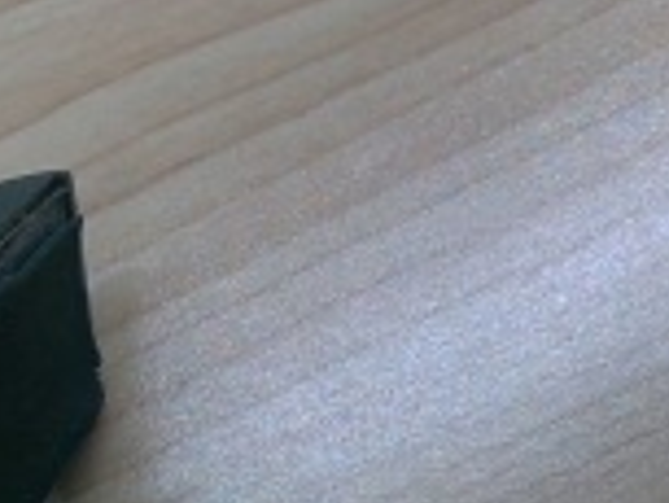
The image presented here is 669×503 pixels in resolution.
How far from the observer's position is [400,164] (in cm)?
11.6

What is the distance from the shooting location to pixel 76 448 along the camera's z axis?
10.6 centimetres

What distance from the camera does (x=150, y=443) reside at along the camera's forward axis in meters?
0.105

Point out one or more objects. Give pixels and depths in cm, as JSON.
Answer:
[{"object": "table", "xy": [544, 352], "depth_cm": 10.6}]

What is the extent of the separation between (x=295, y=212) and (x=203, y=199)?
0.011 m

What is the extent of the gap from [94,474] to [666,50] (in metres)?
0.086

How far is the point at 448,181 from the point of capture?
11.4cm

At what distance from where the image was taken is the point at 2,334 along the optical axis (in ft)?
0.265

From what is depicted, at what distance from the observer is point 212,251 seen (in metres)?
0.113

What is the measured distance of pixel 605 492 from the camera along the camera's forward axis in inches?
3.94

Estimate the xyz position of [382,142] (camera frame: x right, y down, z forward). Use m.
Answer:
(0.006, -0.013, 0.117)

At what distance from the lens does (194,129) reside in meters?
0.119

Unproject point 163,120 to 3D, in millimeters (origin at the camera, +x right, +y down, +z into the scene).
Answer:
(-21, -16, 120)

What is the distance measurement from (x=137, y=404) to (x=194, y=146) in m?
0.032

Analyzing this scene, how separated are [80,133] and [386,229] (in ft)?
0.130
